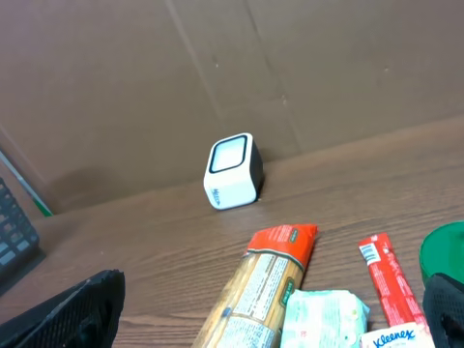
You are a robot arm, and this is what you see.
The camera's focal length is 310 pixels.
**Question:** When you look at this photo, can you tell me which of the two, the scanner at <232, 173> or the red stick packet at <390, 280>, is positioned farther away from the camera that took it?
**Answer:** That's the scanner.

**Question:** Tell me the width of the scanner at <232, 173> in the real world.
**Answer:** Roughly 11.5 centimetres.

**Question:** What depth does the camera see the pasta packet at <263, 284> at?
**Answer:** 31.2 centimetres.

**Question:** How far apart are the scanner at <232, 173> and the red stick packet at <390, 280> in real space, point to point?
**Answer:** Roughly 31.6 centimetres in a straight line.

